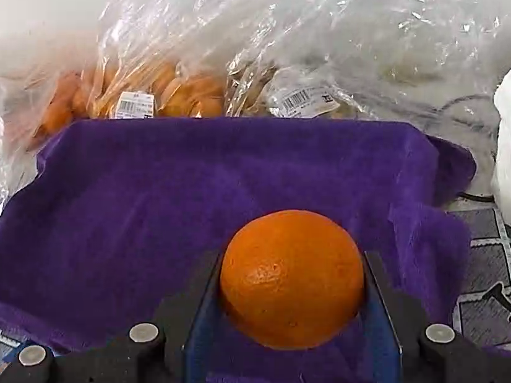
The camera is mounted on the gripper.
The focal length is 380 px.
Where would you grab the purple terry towel located at column 117, row 219, its right or left side, to pull it in toward the middle of the image? right
Starting at the middle of the photo, does the path to the purple terry towel located at column 117, row 219 head towards or away from the left border? towards
